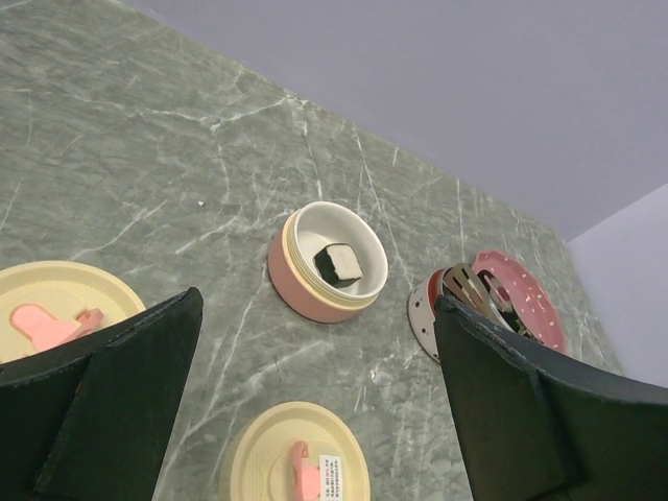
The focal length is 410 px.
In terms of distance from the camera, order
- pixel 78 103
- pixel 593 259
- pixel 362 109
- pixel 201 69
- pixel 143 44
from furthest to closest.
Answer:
pixel 593 259, pixel 362 109, pixel 201 69, pixel 143 44, pixel 78 103

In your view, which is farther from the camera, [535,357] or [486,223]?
[486,223]

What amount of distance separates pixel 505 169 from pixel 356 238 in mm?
468

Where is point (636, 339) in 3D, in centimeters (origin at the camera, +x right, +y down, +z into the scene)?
(58.3, 16.6, 77.5)

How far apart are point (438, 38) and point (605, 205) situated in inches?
22.03

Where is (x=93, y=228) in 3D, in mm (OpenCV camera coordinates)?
(-193, -20, 326)

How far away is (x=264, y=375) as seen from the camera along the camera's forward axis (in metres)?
0.342

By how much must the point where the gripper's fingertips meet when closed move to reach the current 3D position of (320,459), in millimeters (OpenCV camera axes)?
(-3, 140, 160)

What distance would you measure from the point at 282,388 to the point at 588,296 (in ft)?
2.436

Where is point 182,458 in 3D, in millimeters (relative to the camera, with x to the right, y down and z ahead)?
(-102, 140, 276)

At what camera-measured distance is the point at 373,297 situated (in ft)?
1.279

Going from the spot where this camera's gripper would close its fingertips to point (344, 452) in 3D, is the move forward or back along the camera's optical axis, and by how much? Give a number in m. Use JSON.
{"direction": "forward", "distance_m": 0.180}

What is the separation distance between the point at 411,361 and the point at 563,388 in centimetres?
39.5

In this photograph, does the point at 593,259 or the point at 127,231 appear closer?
the point at 127,231

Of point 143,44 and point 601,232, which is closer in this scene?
point 143,44

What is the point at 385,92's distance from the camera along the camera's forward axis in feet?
2.054

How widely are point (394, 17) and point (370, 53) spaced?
0.186 ft

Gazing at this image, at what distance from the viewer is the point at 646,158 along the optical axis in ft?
2.491

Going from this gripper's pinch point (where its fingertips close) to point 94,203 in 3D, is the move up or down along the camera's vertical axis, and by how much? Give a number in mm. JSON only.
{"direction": "up", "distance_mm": 60}

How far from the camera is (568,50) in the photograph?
58.7cm

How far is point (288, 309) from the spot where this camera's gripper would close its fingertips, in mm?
247

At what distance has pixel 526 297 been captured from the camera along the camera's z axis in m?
0.651

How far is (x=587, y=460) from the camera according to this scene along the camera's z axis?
61mm

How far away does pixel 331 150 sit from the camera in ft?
1.903

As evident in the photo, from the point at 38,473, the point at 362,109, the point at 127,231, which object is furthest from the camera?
the point at 362,109

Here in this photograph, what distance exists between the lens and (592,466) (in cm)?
6.1
